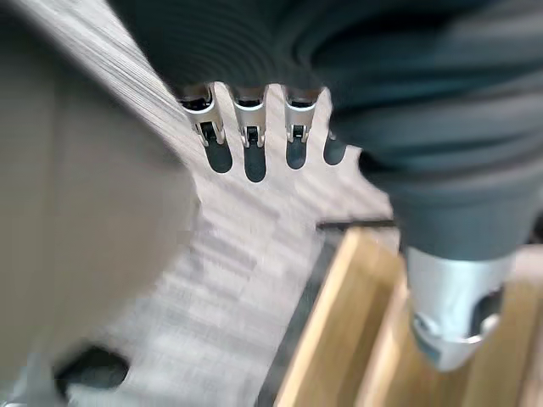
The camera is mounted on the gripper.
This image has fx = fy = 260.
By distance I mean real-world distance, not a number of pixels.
A straight line from the point at 15,373 to the point at 28,127 would be 84 mm long.
Going straight from the point at 219,164 to the point at 64,66 covers 79 mm.
Of the point at 15,373 and the point at 219,164, the one farther from the camera is the point at 219,164.
Measured from the camera, the point at 49,315 is 95 mm away.
The point at 6,109 and the point at 48,320 are 74 mm apart.
The point at 64,66 lies at roughly 99 mm from the camera.
